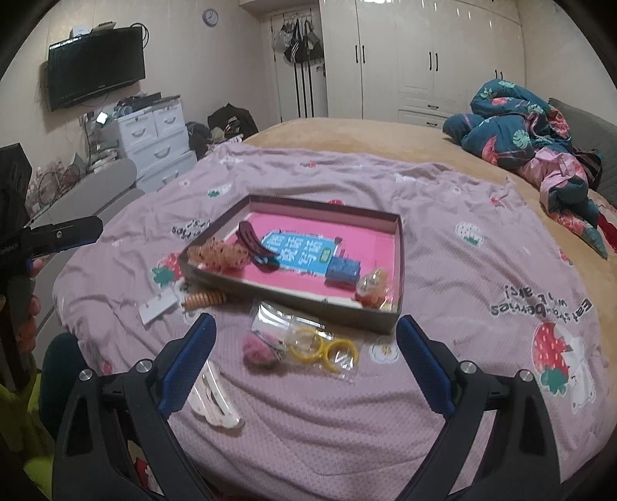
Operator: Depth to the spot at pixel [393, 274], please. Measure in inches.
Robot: 13.0
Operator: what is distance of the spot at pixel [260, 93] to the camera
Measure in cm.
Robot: 269.7
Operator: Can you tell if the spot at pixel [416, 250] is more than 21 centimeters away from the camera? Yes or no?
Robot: Yes
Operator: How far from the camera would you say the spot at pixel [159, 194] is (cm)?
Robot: 58.9
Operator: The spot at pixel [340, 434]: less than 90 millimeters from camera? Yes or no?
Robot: No
